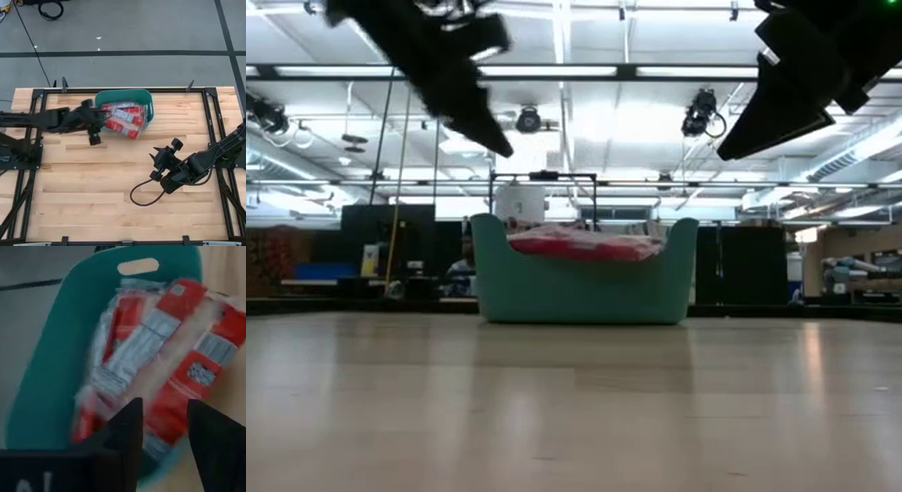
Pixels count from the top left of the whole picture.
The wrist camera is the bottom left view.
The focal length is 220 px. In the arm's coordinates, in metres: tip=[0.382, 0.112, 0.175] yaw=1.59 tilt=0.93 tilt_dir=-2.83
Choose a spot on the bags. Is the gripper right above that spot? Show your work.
Bags: at (160, 354)
Where the gripper would land: (215, 460)
Error right in the image: about -0.027 m
Error up in the image: about 0.087 m
Image right, in the arm's axes = (cos(yaw), sin(yaw)) = (cos(1.59), sin(1.59)) = (-0.019, 1.000)
Image up, in the arm's axes = (-sin(yaw), cos(yaw)) = (-1.000, -0.019)
Move = error right * image right + error up * image up = -0.027 * (-0.019, 1.000) + 0.087 * (-1.000, -0.019) = (-0.086, -0.029) m
Target = tip + move = (0.382, 0.112) + (-0.086, -0.029) = (0.296, 0.083) m
Distance to move = sqrt((-0.086)^2 + (-0.029)^2) = 0.091 m
Lined up (within 0.02 m)? 0.091 >= 0.02, so no
